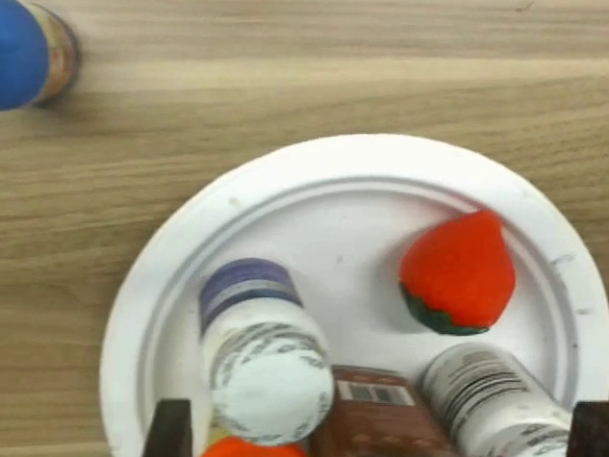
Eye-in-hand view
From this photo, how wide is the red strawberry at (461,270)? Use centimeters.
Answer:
4.1 cm, roughly.
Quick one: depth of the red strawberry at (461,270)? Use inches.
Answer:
Somewhere near 10.1 in.
